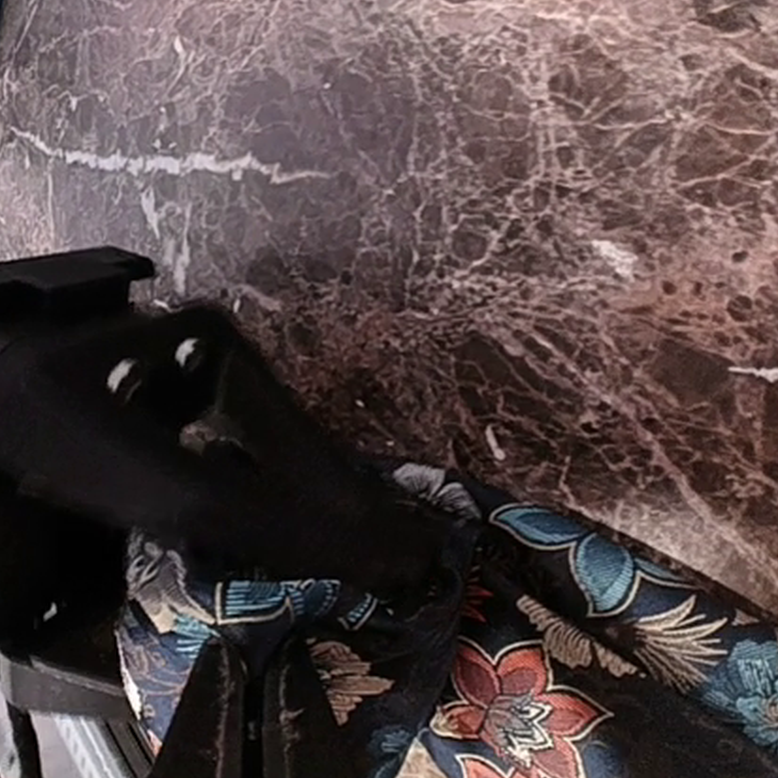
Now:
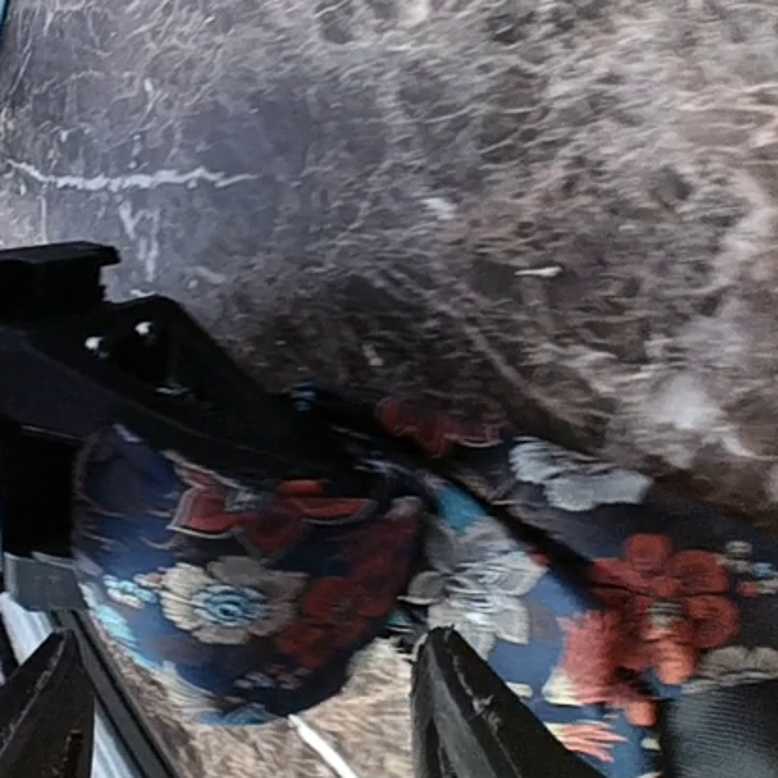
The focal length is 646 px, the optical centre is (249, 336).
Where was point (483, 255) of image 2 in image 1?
[677, 335]
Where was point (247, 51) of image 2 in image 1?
[316, 6]
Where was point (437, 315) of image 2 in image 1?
[599, 408]
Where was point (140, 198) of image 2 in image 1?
[167, 187]
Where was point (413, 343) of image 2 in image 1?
[558, 439]
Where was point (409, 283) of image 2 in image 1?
[559, 357]
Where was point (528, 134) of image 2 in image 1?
[758, 169]
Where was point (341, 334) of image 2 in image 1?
[451, 409]
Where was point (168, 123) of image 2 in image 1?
[205, 94]
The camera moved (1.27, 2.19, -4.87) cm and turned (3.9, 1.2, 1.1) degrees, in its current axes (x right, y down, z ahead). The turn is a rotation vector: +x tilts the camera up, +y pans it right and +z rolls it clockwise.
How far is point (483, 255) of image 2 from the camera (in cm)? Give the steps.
Match in image 1: (677, 335)
Lens distortion: too large to triangulate
Depth ≈ 13.3 cm
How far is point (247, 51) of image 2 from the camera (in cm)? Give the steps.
Match in image 1: (316, 6)
Lens distortion: too large to triangulate
Depth ≈ 19.7 cm
